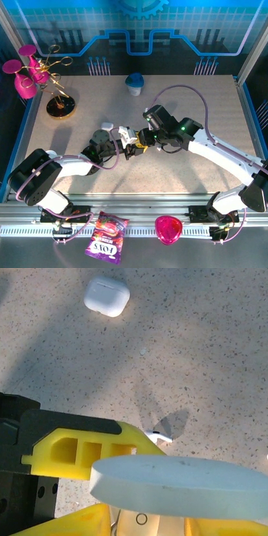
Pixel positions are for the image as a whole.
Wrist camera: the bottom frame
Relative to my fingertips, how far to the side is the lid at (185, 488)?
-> 0.01 m right
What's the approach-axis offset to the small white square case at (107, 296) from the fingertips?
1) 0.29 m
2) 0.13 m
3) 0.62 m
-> 1
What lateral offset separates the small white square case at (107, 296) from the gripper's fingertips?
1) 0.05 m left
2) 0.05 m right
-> 1
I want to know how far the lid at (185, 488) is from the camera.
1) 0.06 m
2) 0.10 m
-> 1
